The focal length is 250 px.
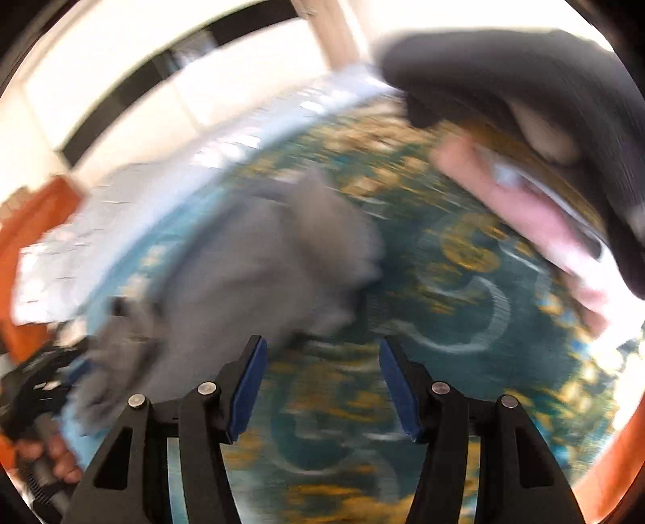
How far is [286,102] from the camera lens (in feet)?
2.170

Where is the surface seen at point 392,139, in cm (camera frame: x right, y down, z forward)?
(11.2, -21.3, 33.3)

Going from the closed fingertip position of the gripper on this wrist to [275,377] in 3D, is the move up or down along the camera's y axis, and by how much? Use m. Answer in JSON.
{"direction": "down", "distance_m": 0.038}

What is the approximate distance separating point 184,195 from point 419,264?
55.2 cm

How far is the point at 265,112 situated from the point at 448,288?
0.825m

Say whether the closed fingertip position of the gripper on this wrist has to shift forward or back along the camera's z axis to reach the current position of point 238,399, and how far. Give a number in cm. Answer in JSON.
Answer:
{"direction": "back", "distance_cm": 5.7}

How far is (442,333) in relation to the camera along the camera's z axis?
142mm

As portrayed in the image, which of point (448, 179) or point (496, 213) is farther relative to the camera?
point (448, 179)

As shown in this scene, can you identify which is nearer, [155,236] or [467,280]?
[467,280]

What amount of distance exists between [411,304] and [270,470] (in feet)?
0.497

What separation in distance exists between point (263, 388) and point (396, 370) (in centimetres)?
11.5

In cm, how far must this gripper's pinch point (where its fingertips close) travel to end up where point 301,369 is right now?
4.7

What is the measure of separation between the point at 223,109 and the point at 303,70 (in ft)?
2.235

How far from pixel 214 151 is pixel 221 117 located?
1314mm

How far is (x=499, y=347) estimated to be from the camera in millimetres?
120

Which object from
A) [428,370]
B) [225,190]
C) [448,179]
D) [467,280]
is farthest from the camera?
[225,190]

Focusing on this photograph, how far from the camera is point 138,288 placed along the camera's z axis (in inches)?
14.70

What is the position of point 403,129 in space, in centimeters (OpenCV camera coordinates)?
(13.9, -24.7, 34.7)

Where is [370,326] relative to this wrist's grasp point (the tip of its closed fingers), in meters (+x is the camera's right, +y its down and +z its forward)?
(0.033, -0.002, 0.035)

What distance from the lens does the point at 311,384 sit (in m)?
0.154

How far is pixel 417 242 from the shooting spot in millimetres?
193

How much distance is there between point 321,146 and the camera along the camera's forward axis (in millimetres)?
407

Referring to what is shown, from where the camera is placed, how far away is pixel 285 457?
12.8cm

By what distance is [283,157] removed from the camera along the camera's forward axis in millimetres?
446

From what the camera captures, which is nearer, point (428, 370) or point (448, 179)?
point (428, 370)

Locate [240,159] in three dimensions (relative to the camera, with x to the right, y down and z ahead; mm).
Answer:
(-190, -273, 509)

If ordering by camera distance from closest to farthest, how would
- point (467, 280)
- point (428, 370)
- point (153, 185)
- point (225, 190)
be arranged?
point (428, 370) < point (467, 280) < point (225, 190) < point (153, 185)
